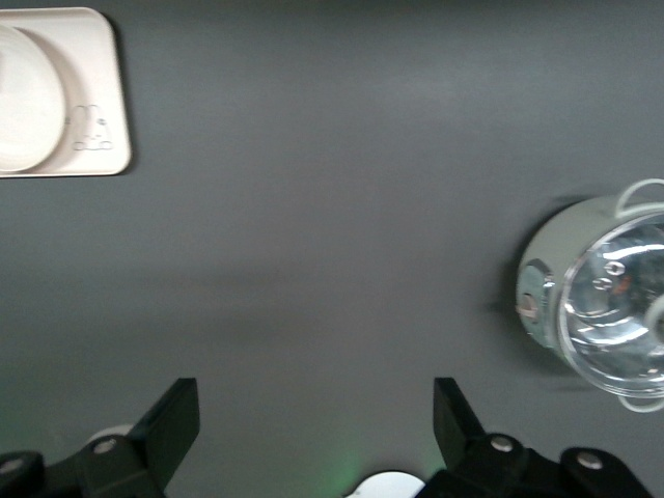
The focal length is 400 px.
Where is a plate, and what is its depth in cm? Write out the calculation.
Position in the image: (25, 103)
Edges: (33, 43), (33, 166)
Size in the image = 166 − 43 = 123 px
Real size ≈ 16.6 cm
Depth = focal length × real size ÷ size in the image = 400 × 16.6 ÷ 123 = 54.0 cm
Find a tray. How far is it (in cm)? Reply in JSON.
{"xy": [99, 94], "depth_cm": 55.9}
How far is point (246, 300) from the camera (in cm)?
63.1
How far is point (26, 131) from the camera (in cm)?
57.4
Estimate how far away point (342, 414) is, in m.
0.676
